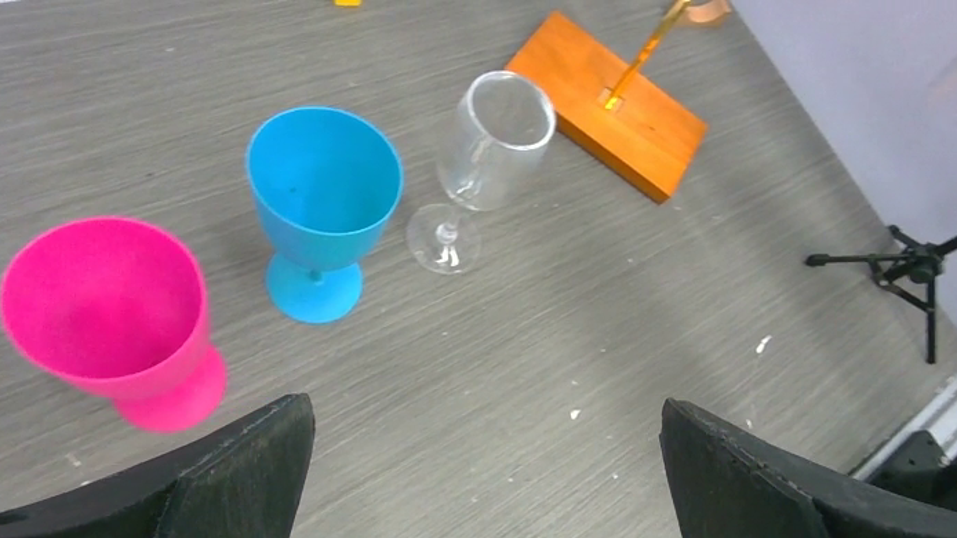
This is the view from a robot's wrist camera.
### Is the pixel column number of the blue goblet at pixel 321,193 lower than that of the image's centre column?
Yes.

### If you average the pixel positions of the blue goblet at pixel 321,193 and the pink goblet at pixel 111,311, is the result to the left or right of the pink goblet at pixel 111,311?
Right.

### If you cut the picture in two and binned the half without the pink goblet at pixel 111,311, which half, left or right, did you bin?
Right.

